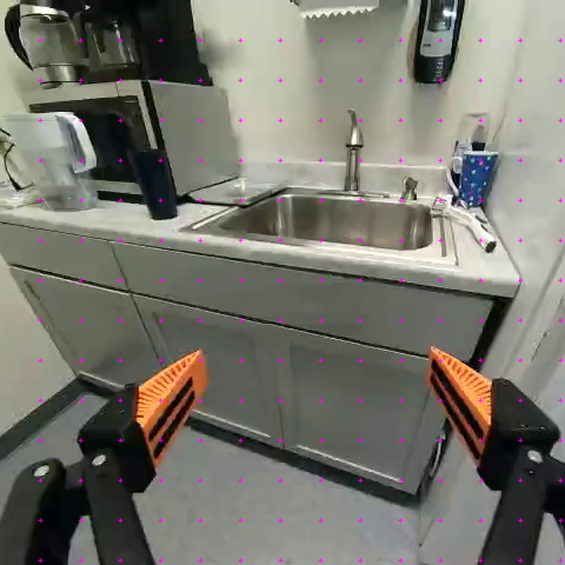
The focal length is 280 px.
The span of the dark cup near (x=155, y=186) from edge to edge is 7.6 cm.
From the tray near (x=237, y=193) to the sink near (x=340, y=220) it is 35.7 cm.
